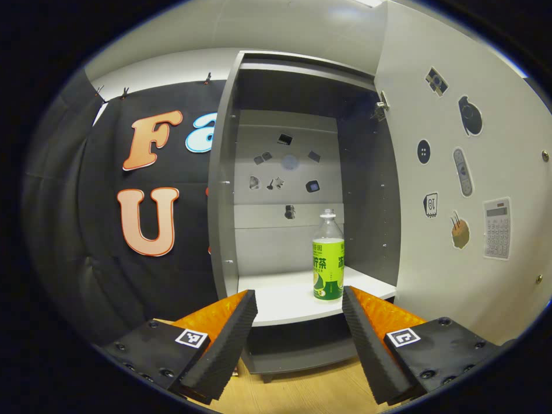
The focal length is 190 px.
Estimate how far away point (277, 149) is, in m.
0.582
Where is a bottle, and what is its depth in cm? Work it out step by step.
Pixel: (327, 238)
Edge pixels: (313, 254), (344, 254)
Size in the image = 344 − 313 = 31 px
Actual size ≈ 5.9 cm
Depth = focal length × actual size / size in the image = 190 × 5.9 / 31 = 36.2 cm
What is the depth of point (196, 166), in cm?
62.3
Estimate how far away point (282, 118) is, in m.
0.589
